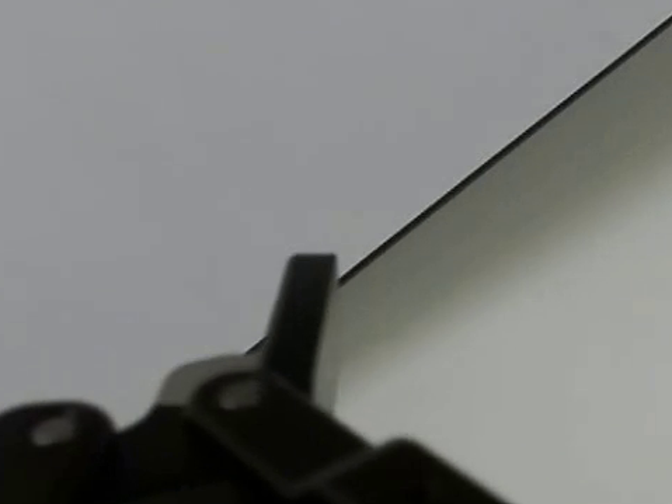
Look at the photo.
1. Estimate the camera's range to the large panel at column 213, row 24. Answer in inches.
19.3 inches
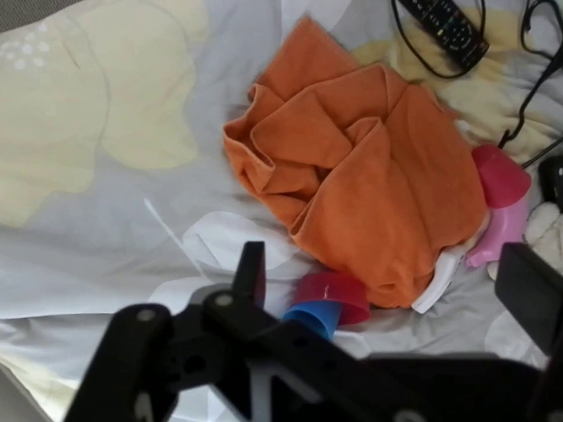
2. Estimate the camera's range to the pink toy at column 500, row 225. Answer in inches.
23.8 inches
